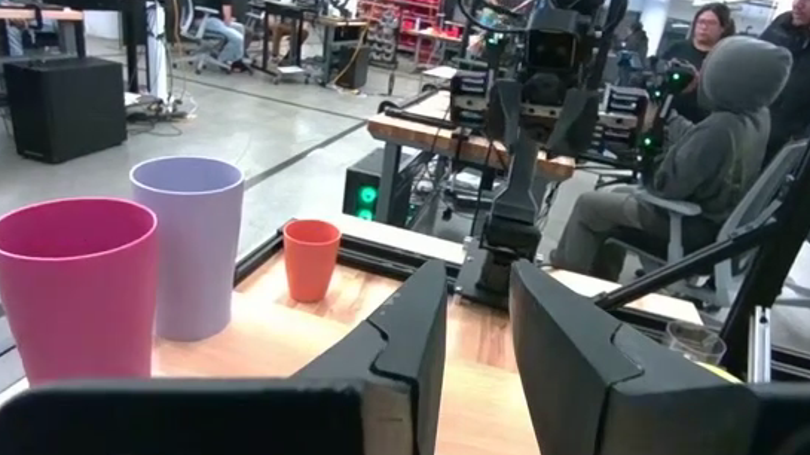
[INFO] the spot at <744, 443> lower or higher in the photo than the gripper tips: lower
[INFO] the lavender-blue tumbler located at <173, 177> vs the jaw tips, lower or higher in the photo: higher
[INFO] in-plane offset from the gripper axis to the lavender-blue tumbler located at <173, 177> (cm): 22.0 to the left, 5.4 down
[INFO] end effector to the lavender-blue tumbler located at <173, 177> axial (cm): 25.8
